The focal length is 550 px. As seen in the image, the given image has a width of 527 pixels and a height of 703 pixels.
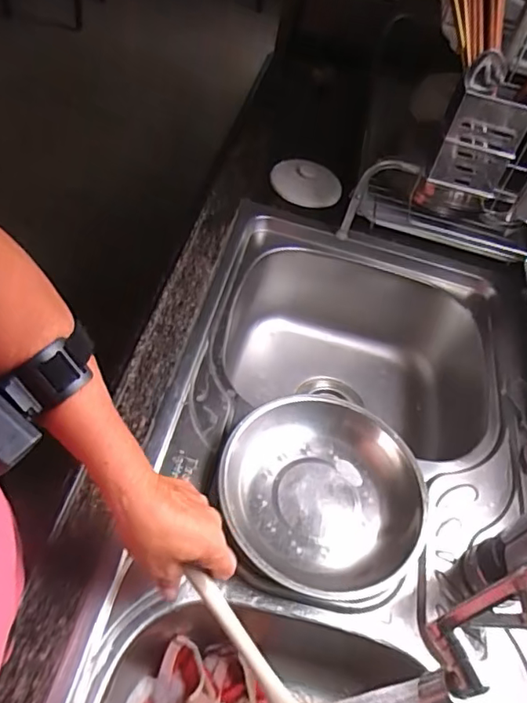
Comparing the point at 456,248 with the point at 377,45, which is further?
the point at 377,45

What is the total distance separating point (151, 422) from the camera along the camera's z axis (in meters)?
0.580

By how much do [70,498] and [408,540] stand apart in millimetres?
322

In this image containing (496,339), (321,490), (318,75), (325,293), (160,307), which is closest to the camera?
(321,490)

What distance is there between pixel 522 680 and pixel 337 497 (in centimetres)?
22.8

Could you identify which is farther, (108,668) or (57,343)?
(108,668)

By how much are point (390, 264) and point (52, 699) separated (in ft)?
2.194

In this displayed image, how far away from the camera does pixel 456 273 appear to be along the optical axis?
825 mm

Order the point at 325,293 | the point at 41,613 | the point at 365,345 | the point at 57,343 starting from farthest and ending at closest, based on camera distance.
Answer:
the point at 325,293 → the point at 365,345 → the point at 41,613 → the point at 57,343

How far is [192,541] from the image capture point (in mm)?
398

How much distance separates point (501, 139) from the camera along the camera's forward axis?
0.594 metres

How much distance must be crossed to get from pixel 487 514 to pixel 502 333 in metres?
0.310

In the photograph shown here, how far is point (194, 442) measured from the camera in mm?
577

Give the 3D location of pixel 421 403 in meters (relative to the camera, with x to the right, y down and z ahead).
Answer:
(0.253, 0.084, 0.879)

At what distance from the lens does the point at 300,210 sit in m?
0.844

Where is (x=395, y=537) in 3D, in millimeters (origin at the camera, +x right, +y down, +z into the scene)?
(131, 183, 543)

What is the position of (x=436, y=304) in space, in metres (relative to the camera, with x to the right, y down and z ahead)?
(0.307, -0.083, 0.974)

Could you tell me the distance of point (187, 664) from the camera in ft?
1.820

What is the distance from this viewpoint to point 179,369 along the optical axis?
0.619m

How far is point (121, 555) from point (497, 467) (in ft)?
1.379

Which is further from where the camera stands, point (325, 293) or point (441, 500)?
point (325, 293)

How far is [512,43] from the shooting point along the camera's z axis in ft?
1.963

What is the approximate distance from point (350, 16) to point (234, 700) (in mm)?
1210
